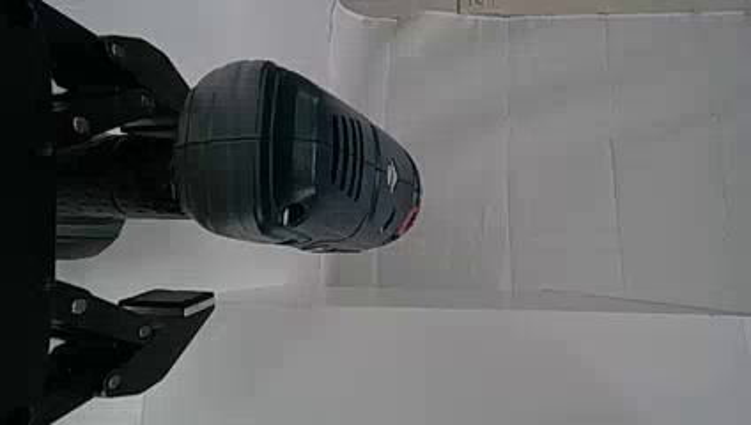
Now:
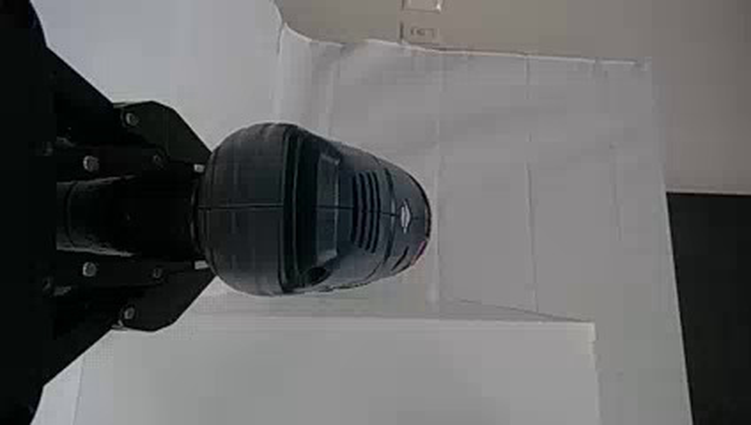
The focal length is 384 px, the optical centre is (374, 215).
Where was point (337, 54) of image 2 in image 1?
[392, 30]
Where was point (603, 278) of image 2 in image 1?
[708, 268]
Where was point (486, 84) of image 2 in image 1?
[558, 51]
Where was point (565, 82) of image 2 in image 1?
[655, 42]
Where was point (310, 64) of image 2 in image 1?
[364, 43]
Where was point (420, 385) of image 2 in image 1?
[543, 400]
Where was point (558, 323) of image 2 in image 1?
[735, 323]
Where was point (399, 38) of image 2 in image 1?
[457, 8]
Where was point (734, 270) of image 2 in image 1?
out of view
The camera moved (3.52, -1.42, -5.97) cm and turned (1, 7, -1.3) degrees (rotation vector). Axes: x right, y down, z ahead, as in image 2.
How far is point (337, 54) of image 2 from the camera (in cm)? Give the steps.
In image 1: (392, 30)
Lens distortion: small
Corrected for the turn = (392, 30) rotated by (-1, -7, 1.3) degrees = (349, 38)
Disparity in y = 38 - 54 = -16 px
Pixels from centre = 38 - 215 = -177 px
Depth = (focal length * move down - pixels from centre * move ahead) / disparity = (384 * (-1.42) - (-177) * (-5.97)) / (-16) = (-545.28 - 1056.69) / (-16) = -1601.97 / (-16) = 100.1 cm
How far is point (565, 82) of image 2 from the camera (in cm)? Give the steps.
In image 1: (655, 42)
Lens distortion: small
Corrected for the turn = (655, 42) rotated by (-1, -7, 1.3) degrees = (590, 68)
Disparity in x = 590 - 565 = 25 px
Pixels from centre = 590 - 374 = 216 px
Depth = (focal length * move right - pixels from centre * move ahead) / disparity = (384 * 3.52 - 216 * (-5.97)) / 25 = (1351.68 - (-1289.52)) / 25 = 2641.2 / 25 = 105.6 cm
